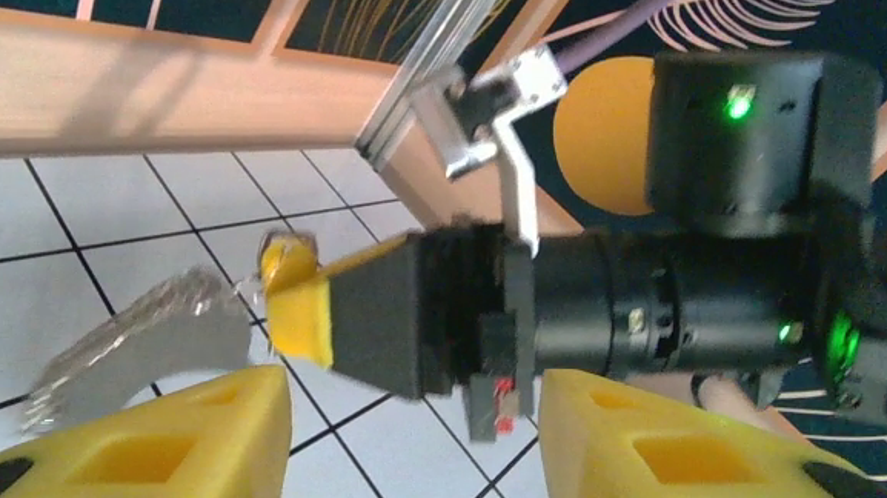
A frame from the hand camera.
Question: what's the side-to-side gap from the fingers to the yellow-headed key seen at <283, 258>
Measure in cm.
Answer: 5.2 centimeters left

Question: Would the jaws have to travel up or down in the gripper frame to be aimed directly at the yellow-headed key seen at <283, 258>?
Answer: down

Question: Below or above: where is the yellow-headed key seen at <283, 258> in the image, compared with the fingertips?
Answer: above

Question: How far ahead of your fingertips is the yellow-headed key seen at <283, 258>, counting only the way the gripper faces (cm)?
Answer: 13.6 centimeters

